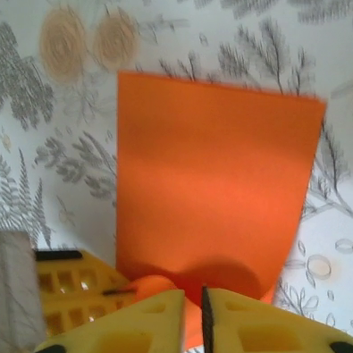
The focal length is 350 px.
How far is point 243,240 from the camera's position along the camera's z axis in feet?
0.494

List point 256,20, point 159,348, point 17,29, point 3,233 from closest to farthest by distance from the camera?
point 159,348
point 3,233
point 256,20
point 17,29

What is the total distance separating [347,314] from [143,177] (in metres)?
0.108

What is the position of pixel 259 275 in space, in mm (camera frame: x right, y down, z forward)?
(36, 43, 149)

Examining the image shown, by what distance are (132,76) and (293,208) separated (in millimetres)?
97

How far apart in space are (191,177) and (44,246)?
0.473 ft

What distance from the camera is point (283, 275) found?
0.471 ft

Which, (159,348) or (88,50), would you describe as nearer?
(159,348)

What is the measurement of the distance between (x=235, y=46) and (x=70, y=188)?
0.135m

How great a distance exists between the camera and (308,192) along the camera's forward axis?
0.130 m

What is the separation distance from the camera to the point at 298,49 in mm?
122

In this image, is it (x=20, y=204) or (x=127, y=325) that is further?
(x=20, y=204)

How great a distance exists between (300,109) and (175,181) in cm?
6.7

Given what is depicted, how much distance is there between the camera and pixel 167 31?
0.153m

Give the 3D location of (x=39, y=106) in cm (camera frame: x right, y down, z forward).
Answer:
(-8.6, -4.4, 22.1)

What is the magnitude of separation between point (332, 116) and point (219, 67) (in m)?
0.049

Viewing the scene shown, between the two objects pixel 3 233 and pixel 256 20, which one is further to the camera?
pixel 256 20

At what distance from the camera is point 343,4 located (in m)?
0.110

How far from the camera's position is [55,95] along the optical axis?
0.687 ft

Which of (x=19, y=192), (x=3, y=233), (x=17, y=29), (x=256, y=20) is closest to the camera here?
(x=3, y=233)

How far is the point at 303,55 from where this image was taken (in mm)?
121

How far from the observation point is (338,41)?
114 millimetres

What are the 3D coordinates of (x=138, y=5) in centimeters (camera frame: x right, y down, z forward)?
(-1.8, -7.9, 16.0)
